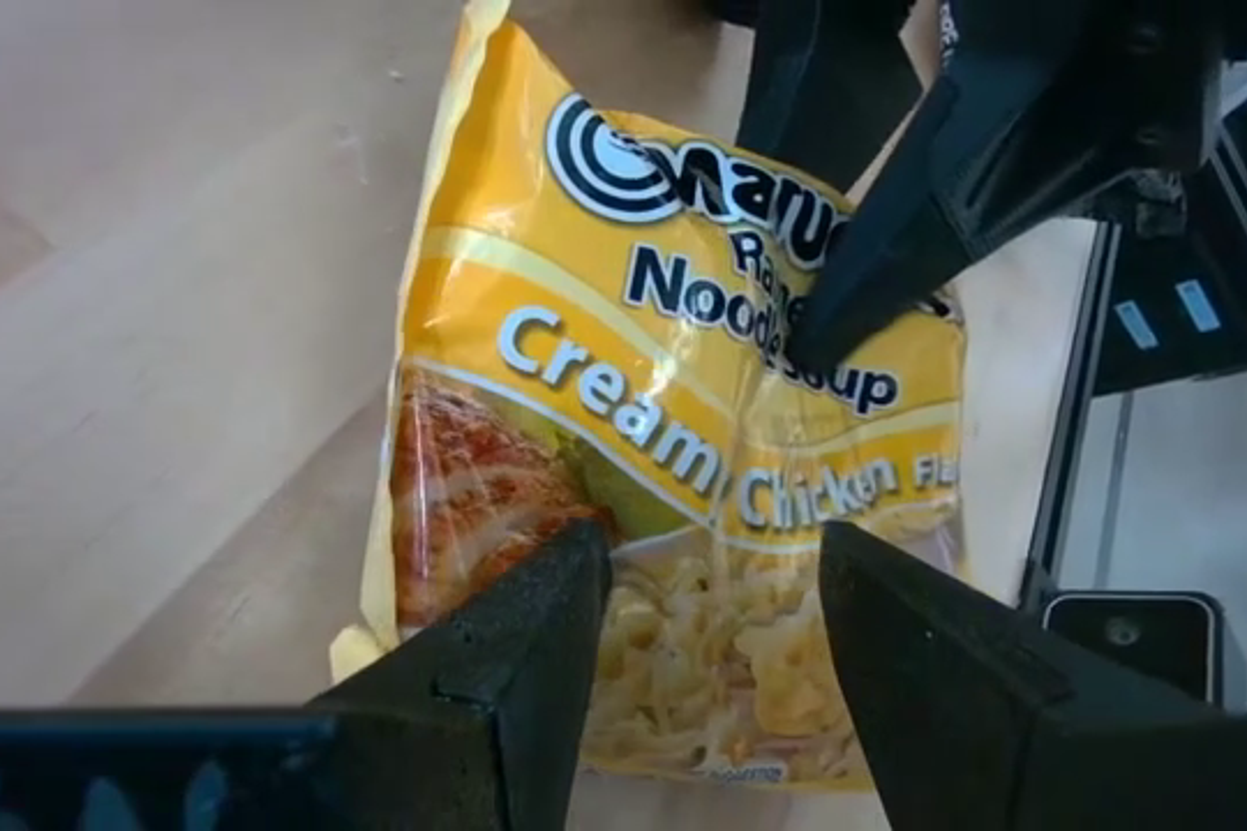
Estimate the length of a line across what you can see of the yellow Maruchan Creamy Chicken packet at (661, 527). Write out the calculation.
Physical size ≈ 8.9 cm
Endpoints: (612, 767), (738, 152)
Size in pixels = √((738 − 612)² + (767 − 152)²) = 628 px
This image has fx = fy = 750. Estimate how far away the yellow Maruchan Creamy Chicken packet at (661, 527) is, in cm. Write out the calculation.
Distance = focal length × physical size ÷ size in pixels = 750 × 8.9 ÷ 628 = 10.6 cm
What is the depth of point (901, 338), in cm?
12.8
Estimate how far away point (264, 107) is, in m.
0.103
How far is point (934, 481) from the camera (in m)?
0.124
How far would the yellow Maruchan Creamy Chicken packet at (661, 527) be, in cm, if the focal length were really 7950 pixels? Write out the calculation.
Distance = focal length × physical size ÷ size in pixels = 7950 × 8.9 ÷ 628 = 112.7 cm
